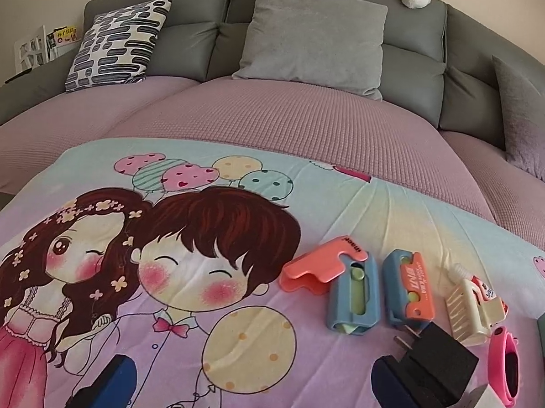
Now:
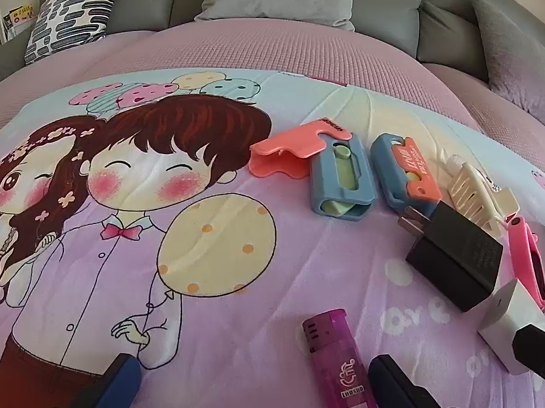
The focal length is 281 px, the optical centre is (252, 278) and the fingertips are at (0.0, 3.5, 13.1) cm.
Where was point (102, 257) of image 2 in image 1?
[155, 348]
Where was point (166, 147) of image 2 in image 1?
[210, 250]
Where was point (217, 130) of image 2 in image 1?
[254, 238]
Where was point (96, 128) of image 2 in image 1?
[143, 211]
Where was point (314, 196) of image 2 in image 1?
[329, 316]
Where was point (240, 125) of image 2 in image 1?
[274, 234]
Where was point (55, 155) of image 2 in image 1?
[105, 231]
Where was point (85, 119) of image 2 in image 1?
[132, 195]
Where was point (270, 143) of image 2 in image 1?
[298, 266]
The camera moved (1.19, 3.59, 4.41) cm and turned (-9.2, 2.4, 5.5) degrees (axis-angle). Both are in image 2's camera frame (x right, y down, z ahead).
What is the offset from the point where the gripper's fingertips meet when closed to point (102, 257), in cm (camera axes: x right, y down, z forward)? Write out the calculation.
Match in image 1: (155, 348)
Lens distortion: too large to triangulate
Depth by eye: about 13.7 cm
Right of the camera: about -8.1 cm
Down from the camera: about -1.2 cm
Offset = (right, down, depth) - fingertips = (-8.1, -1.2, 13.7) - (0.0, 3.5, 13.1) = (-8.1, -4.7, 0.6) cm
Between the fingers? no
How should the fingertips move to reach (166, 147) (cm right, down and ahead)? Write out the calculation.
Match in image 1: (210, 250)
Lens distortion: too large to triangulate
Depth by eye: about 17.4 cm
Right of the camera: about -5.9 cm
Down from the camera: about -9.2 cm
Offset = (right, down, depth) - fingertips = (-5.9, -9.2, 17.4) - (0.0, 3.5, 13.1) = (-5.9, -12.7, 4.3) cm
Between the fingers? no
